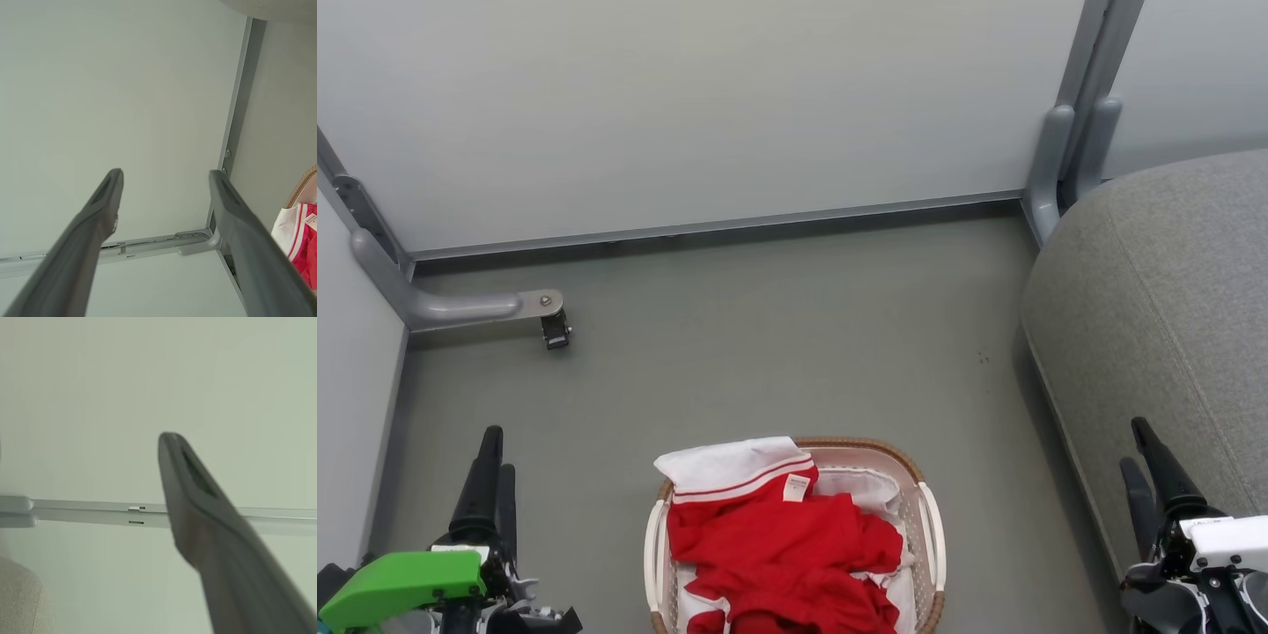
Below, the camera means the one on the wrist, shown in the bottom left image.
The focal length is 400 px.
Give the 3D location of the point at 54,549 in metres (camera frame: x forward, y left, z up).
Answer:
(1.050, 0.270, -0.197)

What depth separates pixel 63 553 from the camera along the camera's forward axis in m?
1.060

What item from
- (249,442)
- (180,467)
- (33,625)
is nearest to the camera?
(180,467)

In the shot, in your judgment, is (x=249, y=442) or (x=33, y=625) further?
(x=249, y=442)

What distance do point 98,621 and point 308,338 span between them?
100.5cm

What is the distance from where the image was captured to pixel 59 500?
923mm

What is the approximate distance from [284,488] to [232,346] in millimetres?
359

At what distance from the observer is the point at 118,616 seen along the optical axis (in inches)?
49.96

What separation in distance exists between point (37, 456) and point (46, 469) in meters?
0.038

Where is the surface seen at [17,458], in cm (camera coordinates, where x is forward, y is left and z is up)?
(83.0, 30.2, 3.4)

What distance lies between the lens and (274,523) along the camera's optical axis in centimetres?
97.4

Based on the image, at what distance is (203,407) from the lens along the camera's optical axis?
0.765 meters

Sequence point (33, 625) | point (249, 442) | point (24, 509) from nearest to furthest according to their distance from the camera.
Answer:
point (33, 625), point (249, 442), point (24, 509)

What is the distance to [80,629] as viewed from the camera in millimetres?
1328

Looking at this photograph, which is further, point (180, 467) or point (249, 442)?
point (249, 442)

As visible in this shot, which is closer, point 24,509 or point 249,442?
point 249,442

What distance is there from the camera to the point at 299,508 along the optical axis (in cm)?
95.8

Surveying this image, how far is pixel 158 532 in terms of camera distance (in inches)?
39.57

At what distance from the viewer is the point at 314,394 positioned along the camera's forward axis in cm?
75.3

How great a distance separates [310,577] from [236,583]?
1.112 meters

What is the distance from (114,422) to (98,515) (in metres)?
0.282

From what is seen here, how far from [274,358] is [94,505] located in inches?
19.44

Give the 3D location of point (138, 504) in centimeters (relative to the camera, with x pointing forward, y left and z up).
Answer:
(94.1, 4.5, -6.6)
